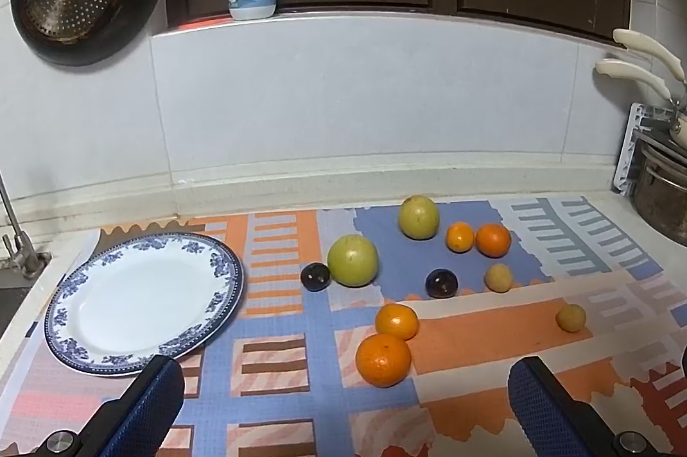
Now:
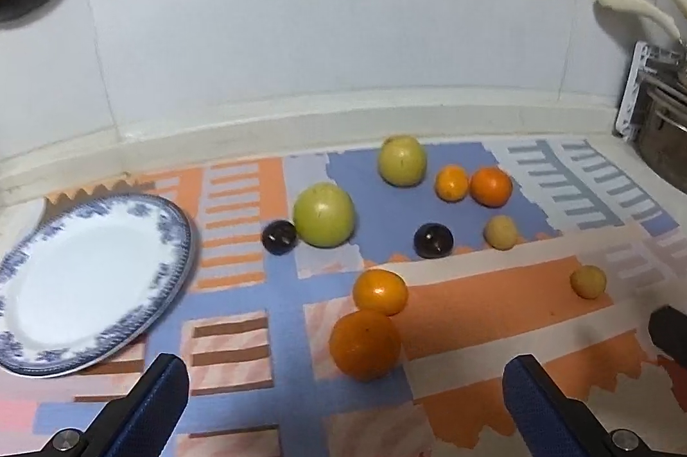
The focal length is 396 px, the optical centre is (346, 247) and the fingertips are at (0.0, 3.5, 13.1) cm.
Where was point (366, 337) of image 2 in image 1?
[384, 353]
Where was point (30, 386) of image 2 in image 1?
[96, 383]
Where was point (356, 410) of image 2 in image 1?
[375, 410]
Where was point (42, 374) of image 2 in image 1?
[108, 373]
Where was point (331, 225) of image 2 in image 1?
[359, 268]
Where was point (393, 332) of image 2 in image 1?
[406, 352]
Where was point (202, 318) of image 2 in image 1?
[250, 338]
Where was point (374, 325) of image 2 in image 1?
[392, 344]
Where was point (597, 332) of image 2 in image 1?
[576, 358]
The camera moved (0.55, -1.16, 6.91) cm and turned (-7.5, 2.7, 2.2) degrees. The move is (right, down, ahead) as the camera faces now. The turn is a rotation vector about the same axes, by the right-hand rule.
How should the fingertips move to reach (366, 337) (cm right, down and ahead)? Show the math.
Same point in image 1: (384, 353)
Lens distortion: small
Corrected for the turn = (384, 353) rotated by (7.5, -2.7, -2.2) degrees = (367, 298)
Disparity in y = 298 - 337 = -39 px
Pixels from centre = 298 - 247 = 51 px
Depth = (focal length * move down - pixels from centre * move ahead) / disparity = (396 * (-1.16) - 51 * 6.91) / (-39) = (-459.36 - 352.41) / (-39) = -811.77 / (-39) = 20.8 cm
Right of the camera: about 1.1 cm
Down from the camera: about 4.9 cm
From the fingertips = (right, down, depth) - fingertips = (1.1, 4.9, 20.8) - (0.0, 3.5, 13.1) = (1.1, 1.4, 7.7) cm
If I closed now, would that point be between the fingertips? no
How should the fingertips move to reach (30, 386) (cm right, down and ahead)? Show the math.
Same point in image 1: (96, 383)
Lens distortion: too large to triangulate
Depth: about 20.4 cm
Right of the camera: about -22.8 cm
Down from the camera: about 10.1 cm
From the fingertips = (right, down, depth) - fingertips = (-22.8, 10.1, 20.4) - (0.0, 3.5, 13.1) = (-22.8, 6.6, 7.3) cm
If I closed now, would that point be between the fingertips? no
